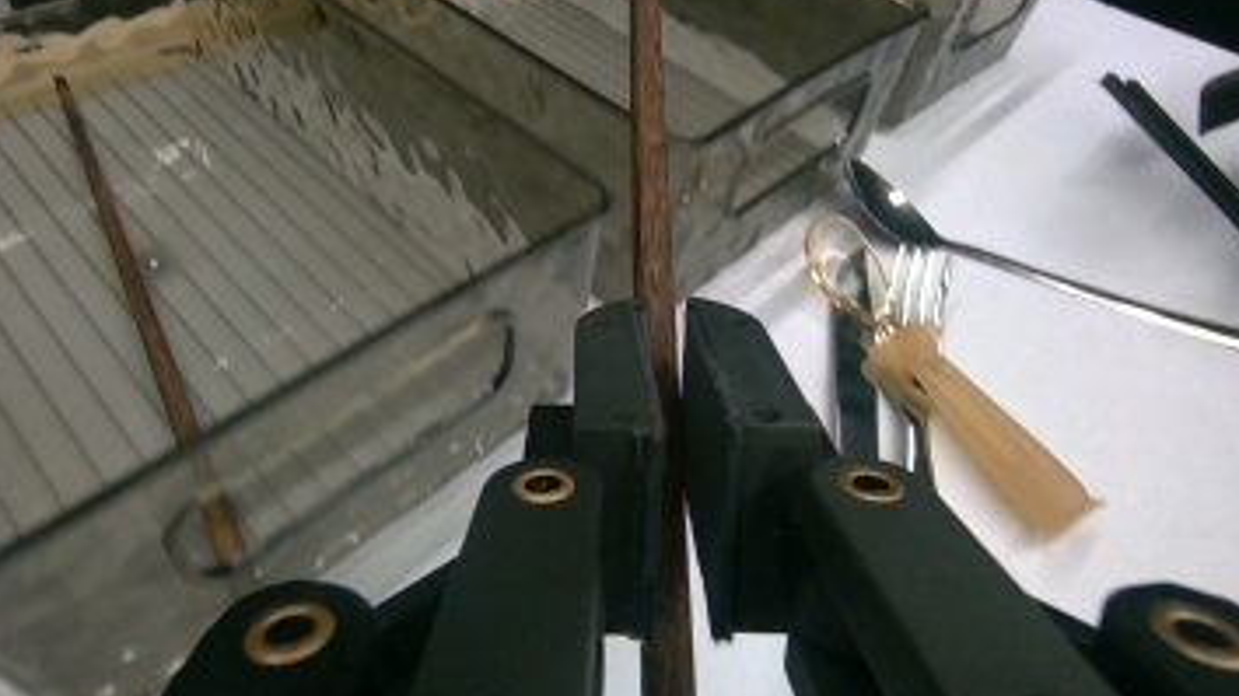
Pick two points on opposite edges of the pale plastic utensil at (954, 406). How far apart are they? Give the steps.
Physical size ≈ 13.5 cm
Edge pixels: (805, 236), (1063, 531)
Size in pixels = √((1063 - 805)² + (531 - 236)²) = 392 px
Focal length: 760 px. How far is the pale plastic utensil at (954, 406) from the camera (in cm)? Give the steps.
Depth = focal length · physical size / size in pixels = 760 · 13.5 / 392 = 26.2 cm
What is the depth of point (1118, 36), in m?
0.474
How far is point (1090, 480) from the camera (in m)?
0.242
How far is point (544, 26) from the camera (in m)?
0.394
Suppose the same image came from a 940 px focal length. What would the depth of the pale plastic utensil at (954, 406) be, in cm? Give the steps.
Depth = focal length · physical size / size in pixels = 940 · 13.5 / 392 = 32.4 cm
